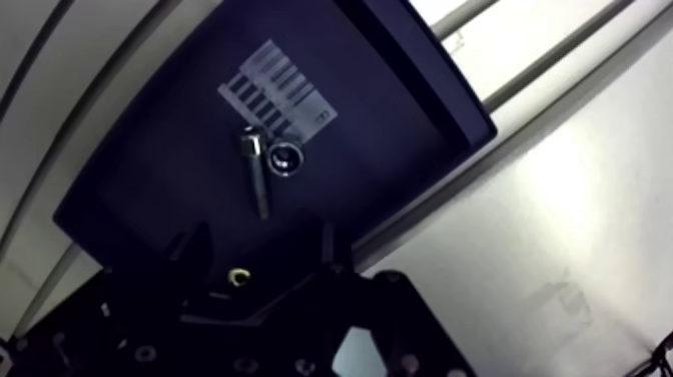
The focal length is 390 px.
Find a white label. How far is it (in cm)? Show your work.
Location: (269, 92)
Edge pixels: (255, 124), (303, 75)
Size in the image = sqrt((303 - 255)**2 + (124 - 75)**2) = 69 px
Physical size ~ 3.4 cm
Distance = focal length * physical size / size in the image = 390 * 3.4 / 69 = 19.2 cm
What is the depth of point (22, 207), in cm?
20.9
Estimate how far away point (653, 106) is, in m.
0.185
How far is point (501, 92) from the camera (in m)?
0.197
